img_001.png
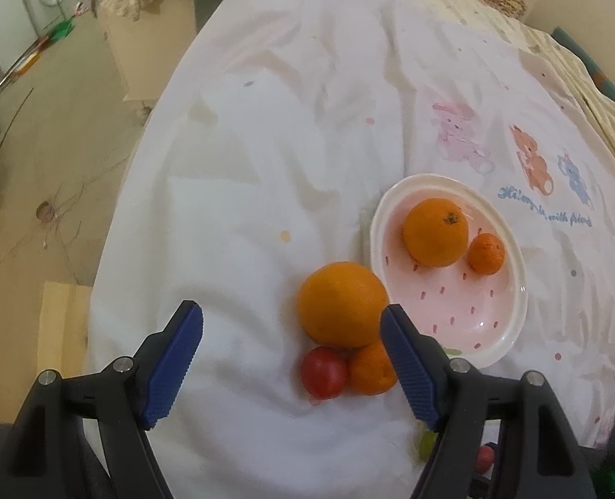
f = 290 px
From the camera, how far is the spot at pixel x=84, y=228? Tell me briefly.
0.679 m or so.
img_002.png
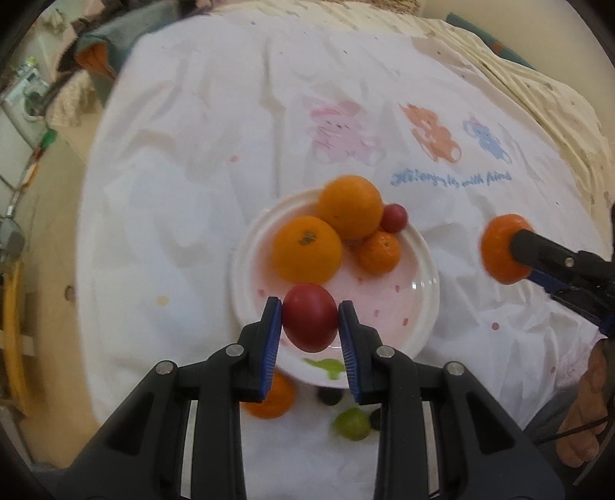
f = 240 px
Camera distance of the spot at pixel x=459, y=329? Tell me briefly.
It's roughly 0.206 m from the lens.
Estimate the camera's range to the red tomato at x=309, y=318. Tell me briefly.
I'd estimate 0.112 m.
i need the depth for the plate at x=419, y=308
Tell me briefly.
Depth: 0.210 m.
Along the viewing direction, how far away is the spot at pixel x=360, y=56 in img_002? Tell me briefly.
It's 0.406 m away.
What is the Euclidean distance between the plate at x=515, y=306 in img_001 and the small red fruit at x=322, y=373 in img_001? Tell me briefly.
About 0.219 m.
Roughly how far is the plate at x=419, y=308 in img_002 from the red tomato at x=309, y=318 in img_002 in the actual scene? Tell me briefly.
Around 0.148 m, point to point.
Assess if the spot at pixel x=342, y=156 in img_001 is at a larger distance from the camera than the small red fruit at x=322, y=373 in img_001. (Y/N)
Y
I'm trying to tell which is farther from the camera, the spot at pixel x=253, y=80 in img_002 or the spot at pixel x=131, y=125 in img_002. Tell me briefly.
the spot at pixel x=253, y=80 in img_002
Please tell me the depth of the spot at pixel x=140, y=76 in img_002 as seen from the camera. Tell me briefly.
The depth is 0.227 m.
